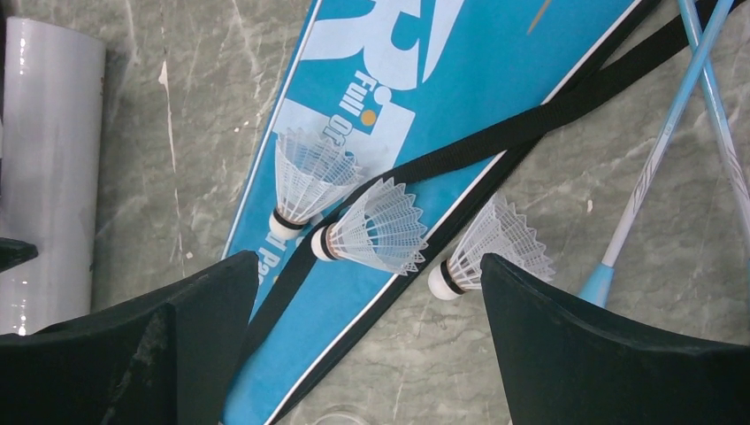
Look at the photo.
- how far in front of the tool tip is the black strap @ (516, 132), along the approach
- 0.119 m.
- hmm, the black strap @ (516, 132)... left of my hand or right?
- Right.
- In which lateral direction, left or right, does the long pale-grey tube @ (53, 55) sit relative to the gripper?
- Left.
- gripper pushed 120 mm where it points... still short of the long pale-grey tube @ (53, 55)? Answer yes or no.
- Yes.
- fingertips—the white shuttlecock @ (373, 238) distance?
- 0.107 m.
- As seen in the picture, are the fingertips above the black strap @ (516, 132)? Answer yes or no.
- No.
